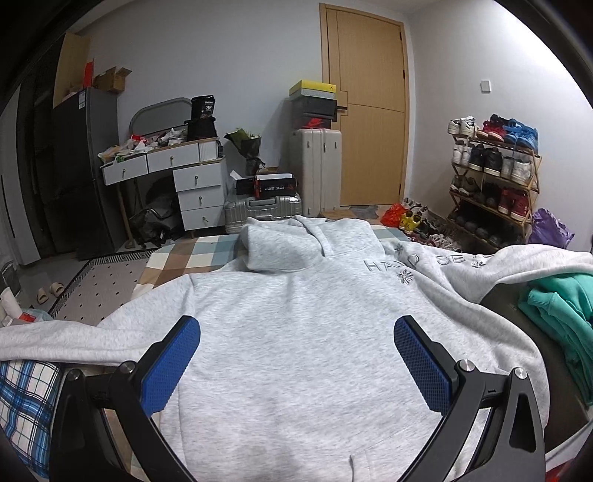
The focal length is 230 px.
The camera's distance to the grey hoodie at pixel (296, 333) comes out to 32 cm.
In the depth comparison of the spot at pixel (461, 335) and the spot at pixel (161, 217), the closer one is the spot at pixel (461, 335).
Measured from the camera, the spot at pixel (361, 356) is 28 cm away.
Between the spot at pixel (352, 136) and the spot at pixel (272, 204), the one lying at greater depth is the spot at pixel (352, 136).
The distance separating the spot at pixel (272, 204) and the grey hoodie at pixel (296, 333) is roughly 105 cm.
